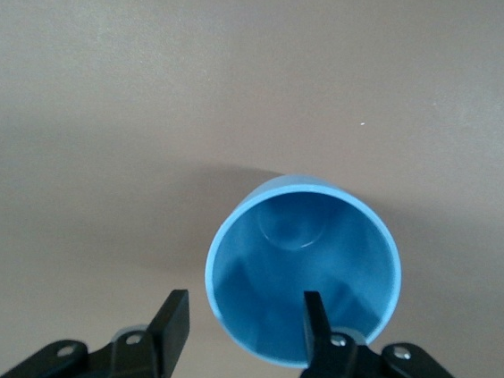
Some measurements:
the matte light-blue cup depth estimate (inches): 10
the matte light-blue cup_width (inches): 3
